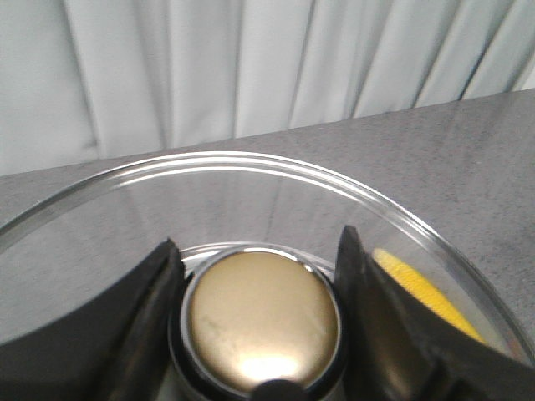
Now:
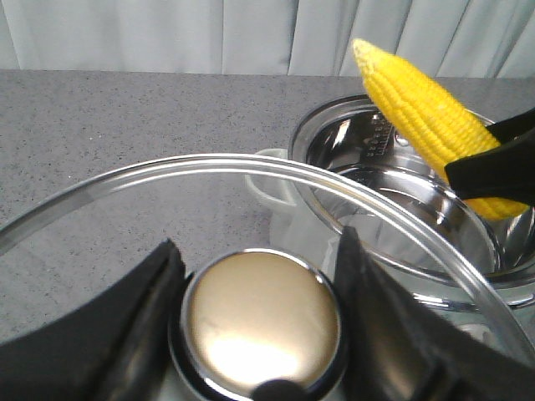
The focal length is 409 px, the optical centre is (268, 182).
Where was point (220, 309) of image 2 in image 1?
moved
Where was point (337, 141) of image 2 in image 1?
hidden
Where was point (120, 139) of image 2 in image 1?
out of view
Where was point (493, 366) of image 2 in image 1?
on the gripper
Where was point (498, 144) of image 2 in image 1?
out of view
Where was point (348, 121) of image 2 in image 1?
hidden
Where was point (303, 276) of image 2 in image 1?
moved
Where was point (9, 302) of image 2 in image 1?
out of view
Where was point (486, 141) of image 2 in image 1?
out of view
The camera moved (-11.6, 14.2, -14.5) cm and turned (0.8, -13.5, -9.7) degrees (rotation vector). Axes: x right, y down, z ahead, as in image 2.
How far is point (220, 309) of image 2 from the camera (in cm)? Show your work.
Same point in image 1: it moved, so can't triangulate
Depth by eye ≈ 9.7 cm
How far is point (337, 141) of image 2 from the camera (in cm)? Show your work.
Same point in image 1: hidden, so can't triangulate
Depth by eye ≈ 42.4 cm
